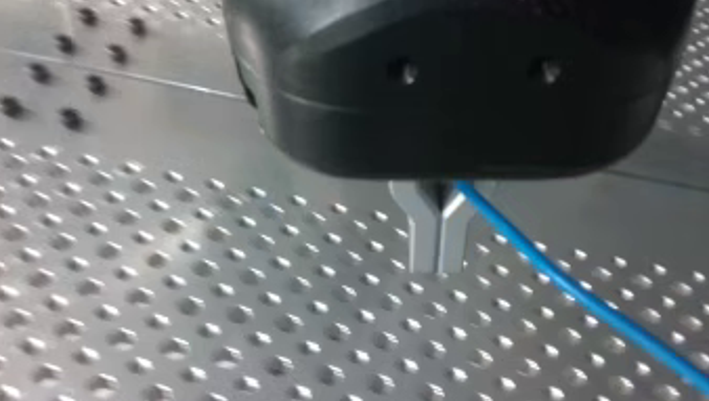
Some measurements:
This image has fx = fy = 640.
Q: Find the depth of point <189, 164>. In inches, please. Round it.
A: 13 in
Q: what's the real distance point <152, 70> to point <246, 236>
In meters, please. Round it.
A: 0.13 m
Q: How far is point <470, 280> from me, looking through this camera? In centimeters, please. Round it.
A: 29 cm
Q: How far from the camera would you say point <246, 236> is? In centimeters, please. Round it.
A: 29 cm
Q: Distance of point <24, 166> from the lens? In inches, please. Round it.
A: 12 in
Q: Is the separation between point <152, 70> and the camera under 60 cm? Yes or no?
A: Yes
